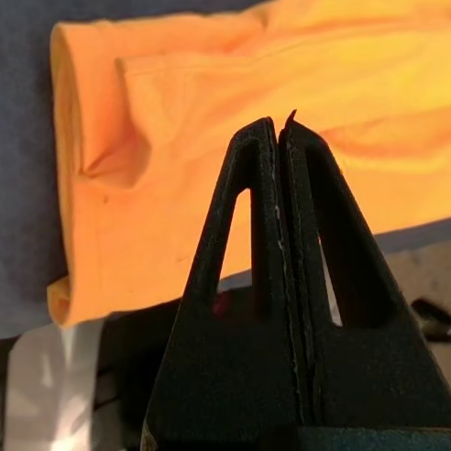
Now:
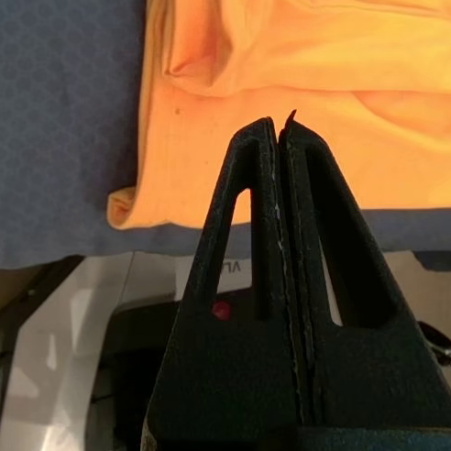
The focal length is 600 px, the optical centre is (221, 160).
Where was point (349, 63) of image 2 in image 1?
[304, 110]
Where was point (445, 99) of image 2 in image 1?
[423, 114]
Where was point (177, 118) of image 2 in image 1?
[106, 208]
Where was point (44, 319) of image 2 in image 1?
[33, 339]
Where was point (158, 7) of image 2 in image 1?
[62, 92]
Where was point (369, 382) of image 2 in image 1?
on the gripper
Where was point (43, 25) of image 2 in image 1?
out of view
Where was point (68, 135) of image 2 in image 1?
out of view
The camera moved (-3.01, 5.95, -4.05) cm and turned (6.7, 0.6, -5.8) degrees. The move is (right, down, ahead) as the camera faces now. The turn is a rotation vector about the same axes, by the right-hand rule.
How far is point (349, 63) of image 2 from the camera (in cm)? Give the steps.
Match in image 1: (304, 110)
Lens distortion: small
With the camera's turn undone = (304, 110) rotated by (-6.7, -0.6, 5.8) degrees = (299, 188)
Parallax in y = 188 − 63 = 125 px
Pixels from centre = 188 − 160 = 28 px
Depth = (focal length × move down − pixels from centre × move ahead) / parallax = (600 × 5.95 − 28 × (-4.05)) / 125 = (3570 − (-113.4)) / 125 = 3683.4 / 125 = 29.5 cm
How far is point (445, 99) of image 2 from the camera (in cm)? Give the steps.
Match in image 1: (423, 114)
Lens distortion: small
With the camera's turn undone = (423, 114) rotated by (-6.7, -0.6, 5.8) degrees = (416, 204)
Parallax in y = 204 − 99 = 105 px
Pixels from centre = 204 − 160 = 44 px
Depth = (focal length × move down − pixels from centre × move ahead) / parallax = (600 × 5.95 − 44 × (-4.05)) / 105 = (3570 − (-178.2)) / 105 = 3748.2 / 105 = 35.7 cm
